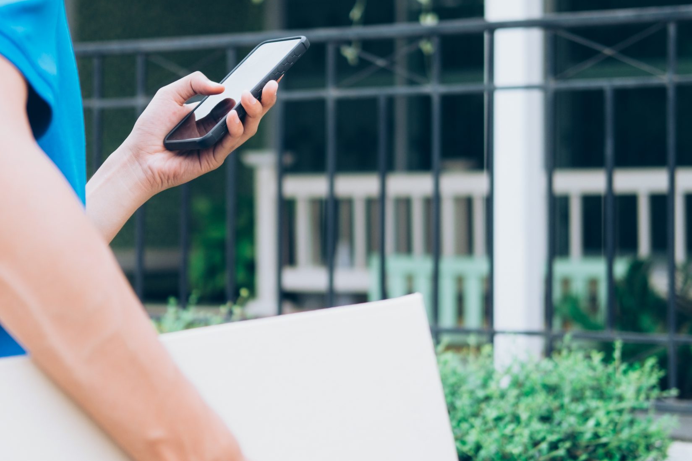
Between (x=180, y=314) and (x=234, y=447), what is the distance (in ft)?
9.95

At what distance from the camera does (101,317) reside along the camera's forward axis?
2.19 ft

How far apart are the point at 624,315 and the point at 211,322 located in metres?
1.86

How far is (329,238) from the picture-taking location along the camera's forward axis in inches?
144

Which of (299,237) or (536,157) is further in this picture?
(299,237)

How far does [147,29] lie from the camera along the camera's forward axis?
741 cm

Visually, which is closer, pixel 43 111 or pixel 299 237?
pixel 43 111

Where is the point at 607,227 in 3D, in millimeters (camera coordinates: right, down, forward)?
(830, -10, 3358)

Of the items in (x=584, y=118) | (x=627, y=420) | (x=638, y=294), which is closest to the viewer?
(x=627, y=420)

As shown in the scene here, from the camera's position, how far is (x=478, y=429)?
8.75ft

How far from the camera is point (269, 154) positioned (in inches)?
246

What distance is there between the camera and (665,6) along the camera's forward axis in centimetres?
685

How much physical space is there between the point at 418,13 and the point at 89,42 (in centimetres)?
239

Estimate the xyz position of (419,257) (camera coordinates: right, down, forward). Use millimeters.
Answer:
(392, 145, 5601)

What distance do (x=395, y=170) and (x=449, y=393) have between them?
16.2ft

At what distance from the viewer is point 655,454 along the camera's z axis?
110 inches

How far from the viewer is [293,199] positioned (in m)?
6.67

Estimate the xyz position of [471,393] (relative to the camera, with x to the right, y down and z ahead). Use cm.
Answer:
(34, 44, 287)

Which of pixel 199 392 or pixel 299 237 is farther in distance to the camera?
pixel 299 237

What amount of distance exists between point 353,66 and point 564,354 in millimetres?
4908

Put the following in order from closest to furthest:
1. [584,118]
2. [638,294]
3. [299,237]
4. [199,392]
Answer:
[199,392] → [638,294] → [299,237] → [584,118]

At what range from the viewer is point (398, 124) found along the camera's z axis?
769 cm

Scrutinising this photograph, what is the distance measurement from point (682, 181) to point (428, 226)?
148 centimetres
